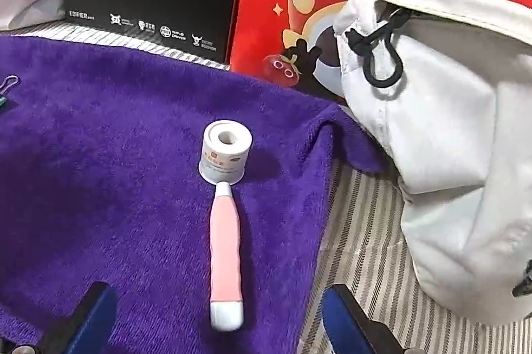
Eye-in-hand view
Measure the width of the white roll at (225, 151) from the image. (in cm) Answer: About 2.7cm
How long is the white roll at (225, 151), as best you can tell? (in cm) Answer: About 3.9cm
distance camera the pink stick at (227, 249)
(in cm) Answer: About 17.5cm
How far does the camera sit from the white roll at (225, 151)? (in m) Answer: About 0.189m
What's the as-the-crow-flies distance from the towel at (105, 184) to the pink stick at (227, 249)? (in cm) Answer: About 9.0cm
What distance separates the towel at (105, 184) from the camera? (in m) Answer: About 0.205m
